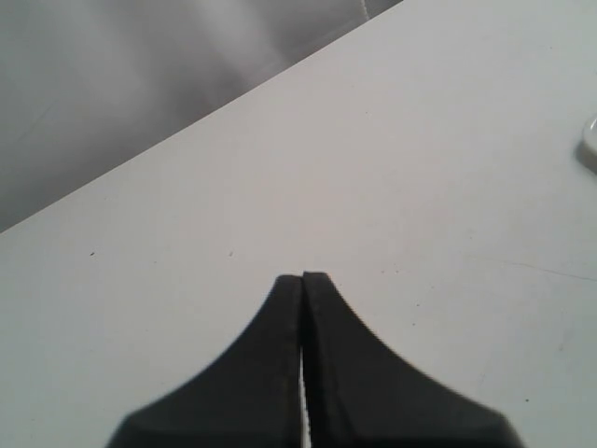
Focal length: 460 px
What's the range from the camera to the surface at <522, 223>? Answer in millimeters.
295 millimeters
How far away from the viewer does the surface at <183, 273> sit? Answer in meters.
0.411 meters
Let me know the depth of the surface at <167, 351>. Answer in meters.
0.354 meters
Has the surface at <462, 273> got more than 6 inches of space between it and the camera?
Yes
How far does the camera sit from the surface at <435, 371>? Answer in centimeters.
25.3 centimeters
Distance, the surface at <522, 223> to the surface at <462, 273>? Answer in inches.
2.0 inches
